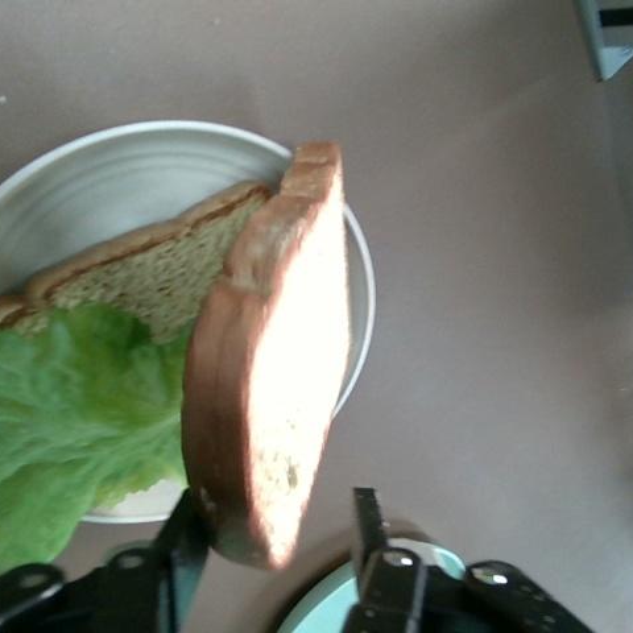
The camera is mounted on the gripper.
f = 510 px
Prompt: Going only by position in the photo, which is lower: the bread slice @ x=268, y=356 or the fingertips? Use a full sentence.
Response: The fingertips are lower in the photo.

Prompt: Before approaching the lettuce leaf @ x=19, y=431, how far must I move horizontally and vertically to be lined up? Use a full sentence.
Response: To aim the arm at the lettuce leaf @ x=19, y=431, jog it 4.0 inches left and 0.7 inches up.

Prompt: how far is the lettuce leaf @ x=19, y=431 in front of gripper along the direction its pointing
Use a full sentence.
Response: Projected onto the approach axis, the distance from the fingertips to the lettuce leaf @ x=19, y=431 comes to 1.2 inches.

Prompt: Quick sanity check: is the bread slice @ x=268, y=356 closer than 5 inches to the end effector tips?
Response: Yep.

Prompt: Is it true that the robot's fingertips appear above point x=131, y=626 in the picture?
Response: Yep.

